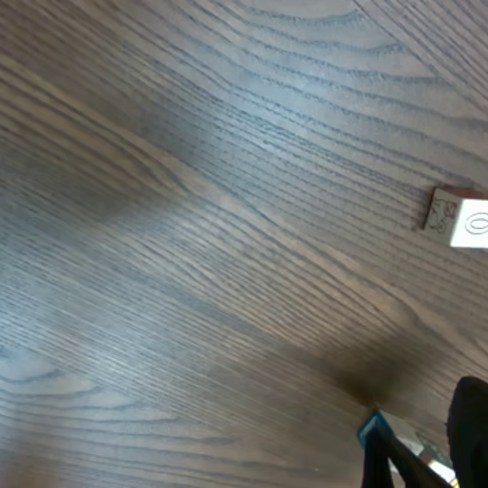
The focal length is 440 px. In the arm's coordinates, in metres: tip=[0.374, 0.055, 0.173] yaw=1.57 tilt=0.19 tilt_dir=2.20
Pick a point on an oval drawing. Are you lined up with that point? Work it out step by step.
Oval drawing: at (479, 222)
Where the gripper would land: (165, 199)
Error right in the picture ≈ 0.186 m
Error up in the picture ≈ -0.011 m
Picture right, in the arm's axes = (cos(yaw), sin(yaw)) = (cos(1.57), sin(1.57)) = (0.001, 1.000)
Picture up, in the arm's axes = (-sin(yaw), cos(yaw)) = (-1.000, 0.001)
Move = error right × picture right + error up × picture up = 0.186 × (0.001, 1.000) + (-0.011) × (-1.000, 0.001) = (0.011, 0.186) m
New position = tip + move = (0.374, 0.055) + (0.011, 0.186) = (0.385, 0.241) m
Length of the move = √(0.011² + 0.186²) = 0.186 m
Lined up (within 0.02 m)? 0.186 ≥ 0.02, so no
